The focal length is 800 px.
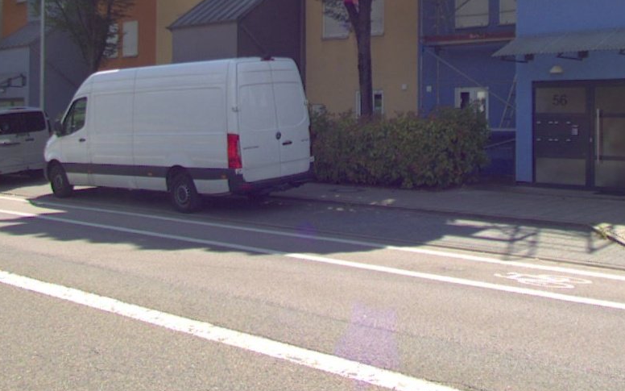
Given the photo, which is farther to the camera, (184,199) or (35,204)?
(35,204)

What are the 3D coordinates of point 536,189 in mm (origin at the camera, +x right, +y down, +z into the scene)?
(4409, -118, 15859)

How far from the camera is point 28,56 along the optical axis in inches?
1144

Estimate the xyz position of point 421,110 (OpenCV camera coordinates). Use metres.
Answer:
(2.68, -2.02, 19.53)

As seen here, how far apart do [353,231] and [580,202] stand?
4470 mm

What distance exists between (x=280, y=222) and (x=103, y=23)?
583 inches

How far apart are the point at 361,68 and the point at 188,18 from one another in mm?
10096

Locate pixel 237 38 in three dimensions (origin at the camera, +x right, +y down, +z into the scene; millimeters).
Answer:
(-2014, -4138, 21573)

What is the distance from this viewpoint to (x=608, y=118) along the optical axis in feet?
48.6

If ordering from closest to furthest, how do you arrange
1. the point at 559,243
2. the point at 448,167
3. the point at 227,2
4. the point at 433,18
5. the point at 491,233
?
the point at 559,243 → the point at 491,233 → the point at 448,167 → the point at 433,18 → the point at 227,2

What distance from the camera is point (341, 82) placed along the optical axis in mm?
22383

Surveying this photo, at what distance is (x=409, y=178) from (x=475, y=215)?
3.51 meters

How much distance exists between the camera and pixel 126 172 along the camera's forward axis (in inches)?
610

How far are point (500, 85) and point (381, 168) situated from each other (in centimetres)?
444

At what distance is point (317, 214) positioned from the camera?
14.0 meters

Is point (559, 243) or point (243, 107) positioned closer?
point (559, 243)

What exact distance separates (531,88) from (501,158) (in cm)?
356

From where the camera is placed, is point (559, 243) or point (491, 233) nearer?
point (559, 243)

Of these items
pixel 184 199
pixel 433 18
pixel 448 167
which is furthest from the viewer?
pixel 433 18

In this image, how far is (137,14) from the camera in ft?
94.0

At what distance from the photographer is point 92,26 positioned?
25.5 metres

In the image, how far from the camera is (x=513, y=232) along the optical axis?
11521 mm

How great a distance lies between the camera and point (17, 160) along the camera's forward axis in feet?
65.9
